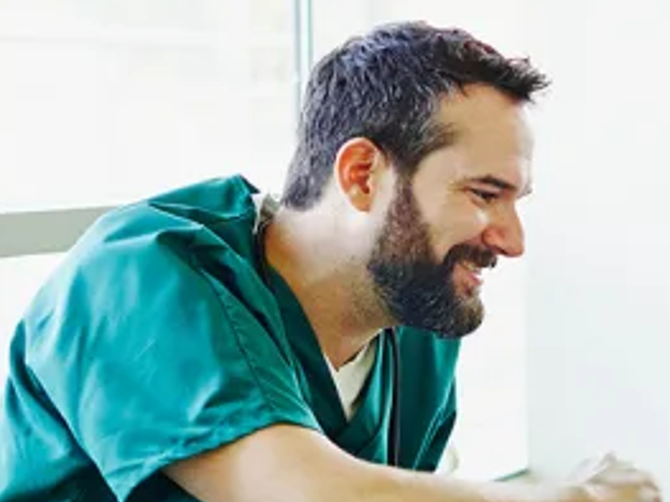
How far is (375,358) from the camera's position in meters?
2.06

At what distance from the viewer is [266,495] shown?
168 cm

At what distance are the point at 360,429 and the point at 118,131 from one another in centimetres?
110

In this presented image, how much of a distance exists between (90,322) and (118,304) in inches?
1.2

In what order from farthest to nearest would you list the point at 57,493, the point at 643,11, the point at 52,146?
the point at 643,11, the point at 52,146, the point at 57,493

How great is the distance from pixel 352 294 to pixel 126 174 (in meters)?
1.14

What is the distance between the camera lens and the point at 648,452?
11.7ft

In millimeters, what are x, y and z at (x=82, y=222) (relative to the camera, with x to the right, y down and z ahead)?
(-332, -37, 2765)

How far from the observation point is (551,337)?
3.65 metres

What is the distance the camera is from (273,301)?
1.86m

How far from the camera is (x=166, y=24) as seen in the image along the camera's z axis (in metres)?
3.10

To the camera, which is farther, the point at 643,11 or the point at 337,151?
the point at 643,11

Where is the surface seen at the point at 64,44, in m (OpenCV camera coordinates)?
(-0.37, -0.28, 2.86)

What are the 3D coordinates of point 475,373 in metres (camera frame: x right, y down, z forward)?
(0.26, 0.22, 3.84)

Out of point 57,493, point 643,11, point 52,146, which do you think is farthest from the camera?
point 643,11

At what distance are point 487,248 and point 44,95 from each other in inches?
42.1

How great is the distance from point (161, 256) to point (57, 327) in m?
0.11

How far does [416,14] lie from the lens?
3646 millimetres

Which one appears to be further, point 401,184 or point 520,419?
point 520,419

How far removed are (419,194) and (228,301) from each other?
8.7 inches

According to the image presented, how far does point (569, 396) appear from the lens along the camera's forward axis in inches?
143

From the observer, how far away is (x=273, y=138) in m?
3.37
